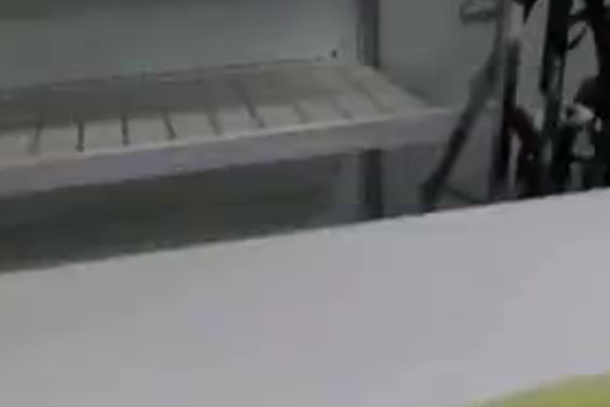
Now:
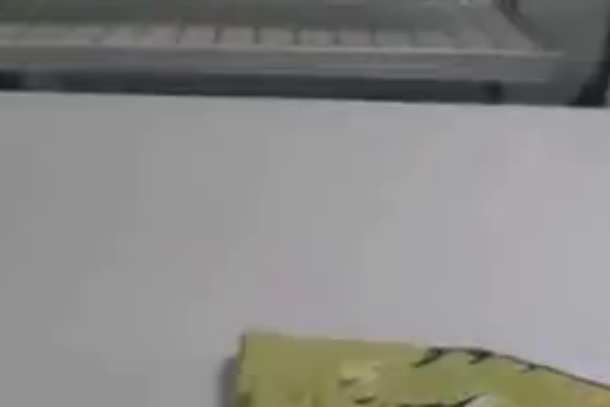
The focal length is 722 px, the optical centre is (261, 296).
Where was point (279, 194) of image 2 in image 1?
out of view
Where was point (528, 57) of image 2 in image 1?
[417, 117]
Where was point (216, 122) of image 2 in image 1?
[141, 298]
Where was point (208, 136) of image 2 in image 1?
[139, 326]
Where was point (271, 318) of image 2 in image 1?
out of view
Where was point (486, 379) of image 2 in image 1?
out of view
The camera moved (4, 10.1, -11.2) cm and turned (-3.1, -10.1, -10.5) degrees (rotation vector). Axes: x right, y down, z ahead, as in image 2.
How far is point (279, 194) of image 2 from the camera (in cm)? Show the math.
Same point in image 1: out of view, so can't triangulate
Depth by eye ≈ 41.9 cm
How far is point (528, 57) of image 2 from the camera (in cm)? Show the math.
Same point in image 1: (417, 117)
Lens distortion: small
Without the rotation = (417, 117) rotated by (3.1, 10.1, 10.5) degrees = (597, 109)
Parallax in x = 597 - 528 = 69 px
Pixels from centre = 597 - 261 = 336 px
Depth = (focal length * move right - pixels from centre * move ahead) / parallax = (722 * 4 - 336 * (-11.2)) / 69 = (2888 - (-3763.2)) / 69 = 6651.2 / 69 = 96.4 cm
